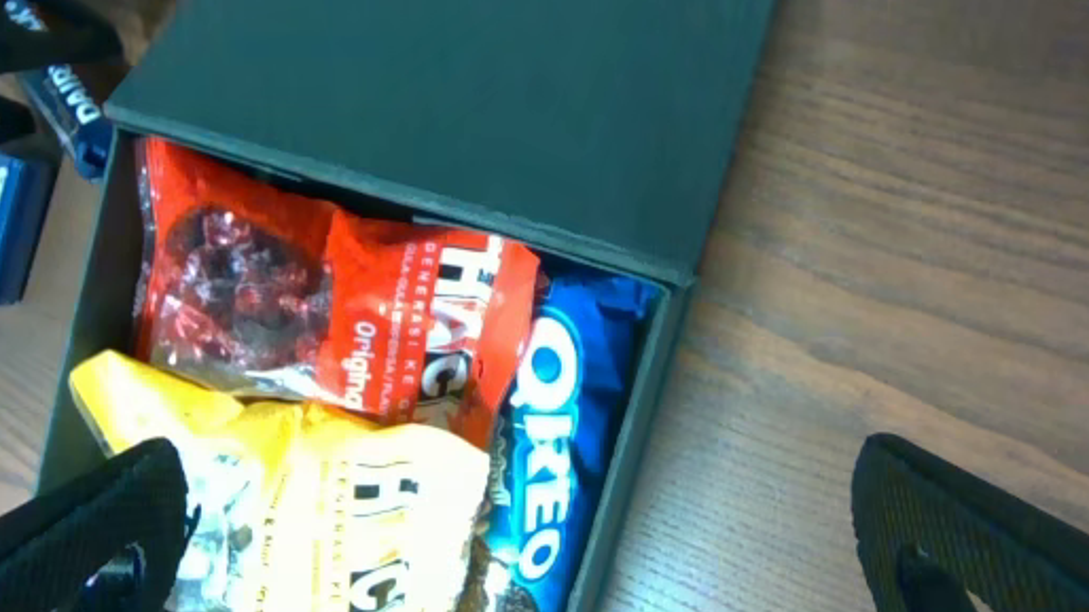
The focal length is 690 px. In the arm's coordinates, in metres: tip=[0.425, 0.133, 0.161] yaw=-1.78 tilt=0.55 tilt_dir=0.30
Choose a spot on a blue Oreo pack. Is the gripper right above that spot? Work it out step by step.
Blue Oreo pack: at (564, 405)
Going straight down, the gripper lands at: (630, 364)
Offset right in the image ≈ -0.020 m
Offset up in the image ≈ -0.012 m
Image right, in the arm's axes = (cos(yaw), sin(yaw)) = (cos(-1.78), sin(-1.78)) = (-0.208, -0.978)
Image up, in the arm's axes = (-sin(yaw), cos(yaw)) = (0.978, -0.208)
Move = offset right × image right + offset up × image up = -0.020 × (-0.208, -0.978) + (-0.012) × (0.978, -0.208) = (-0.008, 0.022) m
Goal = tip + move = (0.425, 0.133) + (-0.008, 0.022) = (0.417, 0.155) m
Length of the move = √((-0.008)² + 0.022²) = 0.023 m
Lined up (within 0.02 m)? 0.023 ≥ 0.02, so no
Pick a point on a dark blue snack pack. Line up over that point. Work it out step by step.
Dark blue snack pack: at (3, 187)
Going straight down, the gripper lands at: (630, 364)
Offset right in the image ≈ -0.301 m
Offset up in the image ≈ 0.070 m
Image right, in the arm's axes = (cos(yaw), sin(yaw)) = (cos(-1.78), sin(-1.78)) = (-0.208, -0.978)
Image up, in the arm's axes = (-sin(yaw), cos(yaw)) = (0.978, -0.208)
Move = offset right × image right + offset up × image up = -0.301 × (-0.208, -0.978) + 0.070 × (0.978, -0.208) = (0.131, 0.280) m
Goal = tip + move = (0.425, 0.133) + (0.131, 0.280) = (0.556, 0.413) m
Length of the move = √(0.131² + 0.280²) = 0.309 m
Already lined up (within 0.02 m)? 0.309 ≥ 0.02, so no
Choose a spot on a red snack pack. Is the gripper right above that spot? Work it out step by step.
Red snack pack: at (310, 303)
Going straight down, the gripper lands at: (630, 364)
Offset right in the image ≈ -0.109 m
Offset up in the image ≈ 0.019 m
Image right, in the arm's axes = (cos(yaw), sin(yaw)) = (cos(-1.78), sin(-1.78)) = (-0.208, -0.978)
Image up, in the arm's axes = (-sin(yaw), cos(yaw)) = (0.978, -0.208)
Move = offset right × image right + offset up × image up = -0.109 × (-0.208, -0.978) + 0.019 × (0.978, -0.208) = (0.041, 0.103) m
Goal = tip + move = (0.425, 0.133) + (0.041, 0.103) = (0.466, 0.236) m
Length of the move = √(0.041² + 0.103²) = 0.111 m
Lined up (within 0.02 m)? 0.111 ≥ 0.02, so no
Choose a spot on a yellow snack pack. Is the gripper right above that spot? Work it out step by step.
Yellow snack pack: at (337, 498)
Going straight down, the gripper lands at: (630, 364)
Offset right in the image ≈ -0.086 m
Offset up in the image ≈ -0.041 m
Image right, in the arm's axes = (cos(yaw), sin(yaw)) = (cos(-1.78), sin(-1.78)) = (-0.208, -0.978)
Image up, in the arm's axes = (-sin(yaw), cos(yaw)) = (0.978, -0.208)
Move = offset right × image right + offset up × image up = -0.086 × (-0.208, -0.978) + (-0.041) × (0.978, -0.208) = (-0.022, 0.093) m
Goal = tip + move = (0.425, 0.133) + (-0.022, 0.093) = (0.403, 0.226) m
Length of the move = √((-0.022)² + 0.093²) = 0.096 m
Lined up (within 0.02 m)? 0.096 ≥ 0.02, so no
